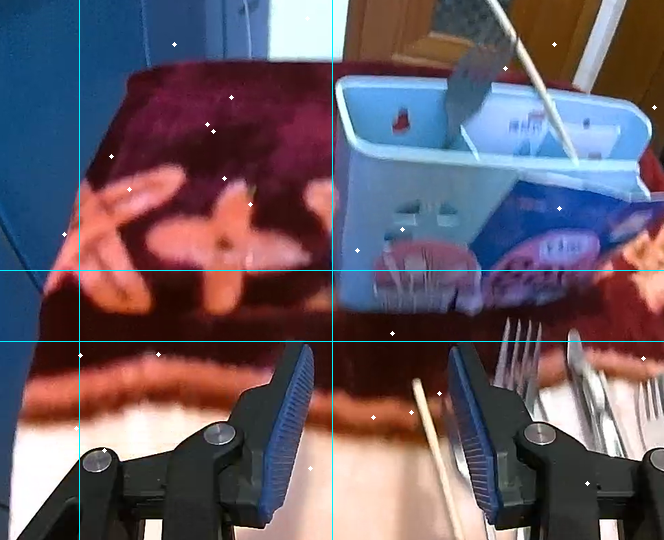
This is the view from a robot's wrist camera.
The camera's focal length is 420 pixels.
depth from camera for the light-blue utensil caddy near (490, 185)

Around 6.2 in.

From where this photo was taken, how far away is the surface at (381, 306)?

Close to 9.3 in.

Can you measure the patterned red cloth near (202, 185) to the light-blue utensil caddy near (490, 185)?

The distance is about 8.2 in.

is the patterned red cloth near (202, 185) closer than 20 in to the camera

yes

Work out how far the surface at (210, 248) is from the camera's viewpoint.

About 10.3 in.

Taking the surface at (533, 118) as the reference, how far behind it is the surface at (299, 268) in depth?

2.2 in.

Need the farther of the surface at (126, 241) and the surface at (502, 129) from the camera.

It's the surface at (126, 241).

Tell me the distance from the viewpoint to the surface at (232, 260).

Looks like 10.4 in.

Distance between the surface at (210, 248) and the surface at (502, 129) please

It comes to 7.5 in.

